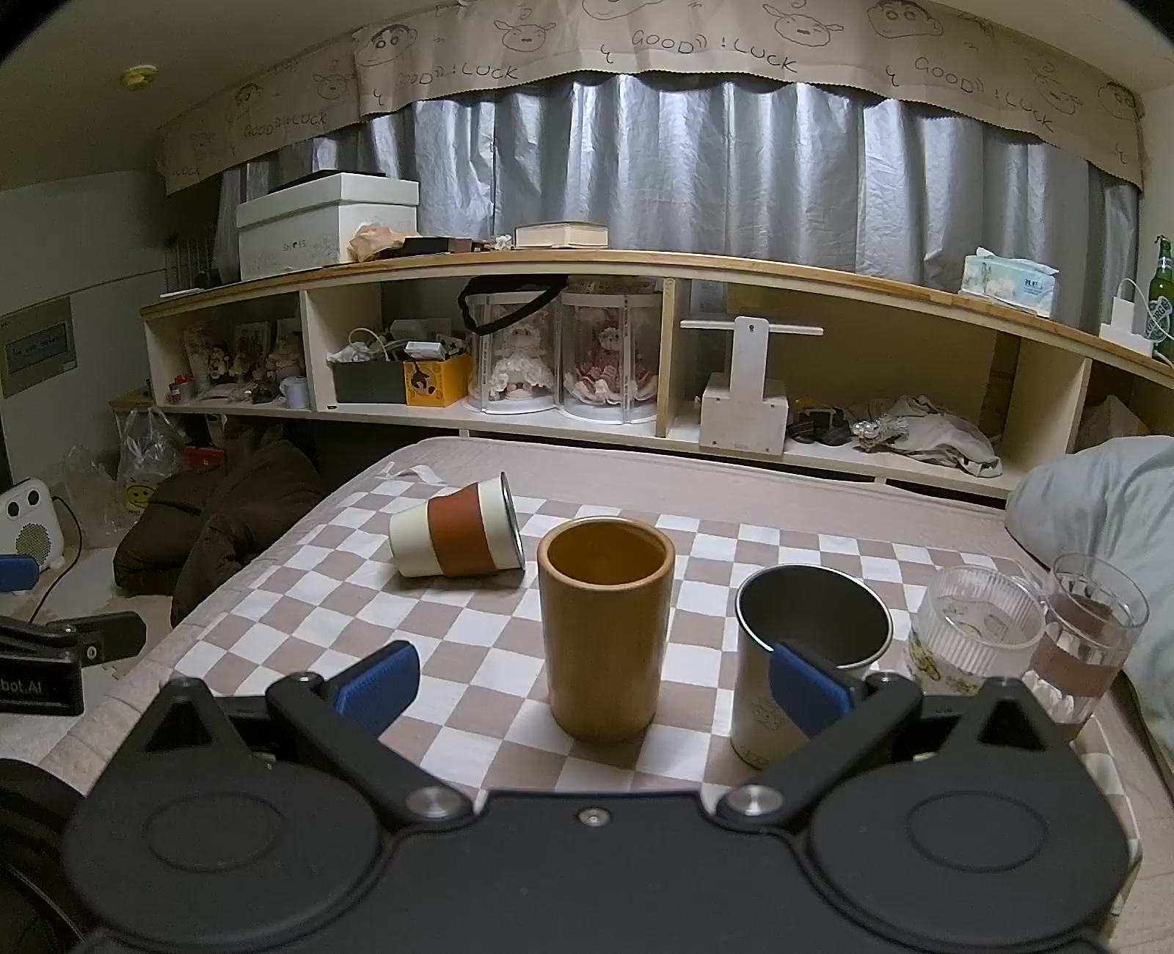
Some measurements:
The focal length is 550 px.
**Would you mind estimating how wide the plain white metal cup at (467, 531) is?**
2.7 in.

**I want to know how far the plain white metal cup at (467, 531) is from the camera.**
16.8 in.

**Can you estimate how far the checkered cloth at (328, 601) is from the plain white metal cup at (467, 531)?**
5.5 in.

